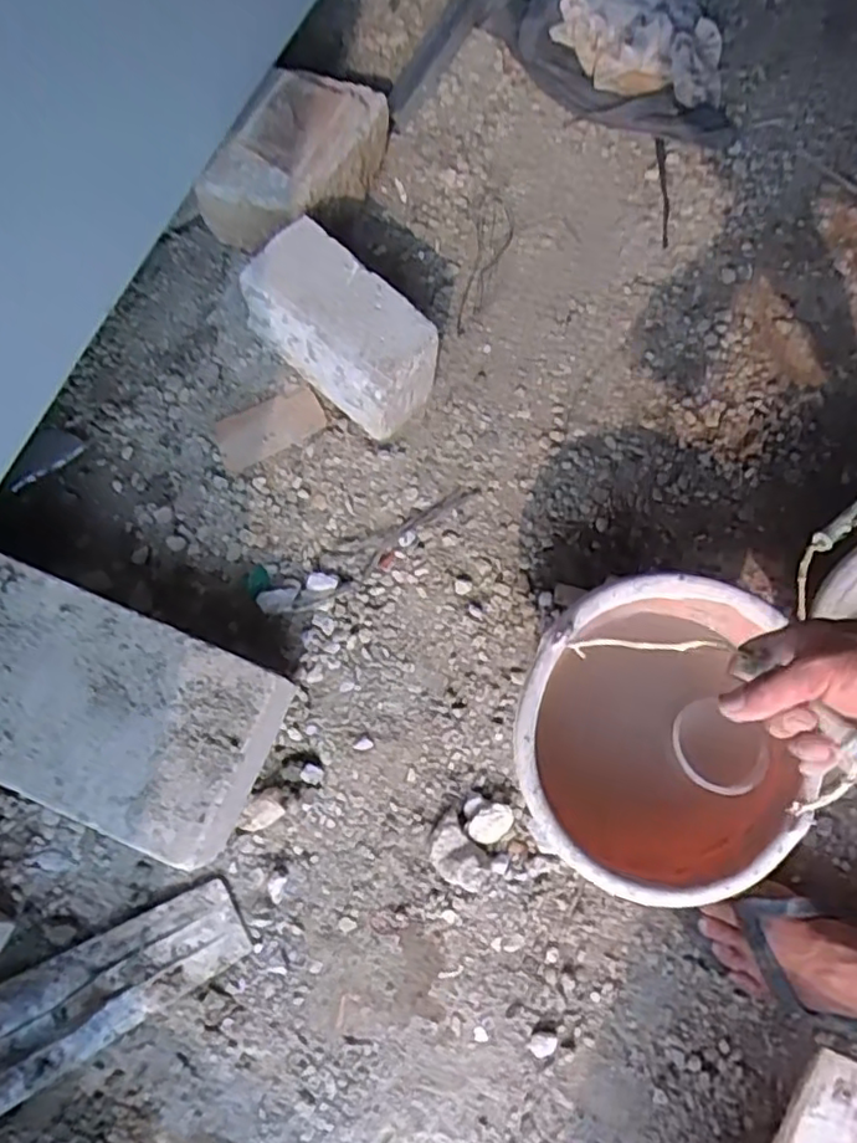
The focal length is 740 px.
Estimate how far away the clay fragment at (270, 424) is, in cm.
90.6
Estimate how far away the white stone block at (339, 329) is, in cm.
85.3
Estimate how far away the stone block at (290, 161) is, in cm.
92.2
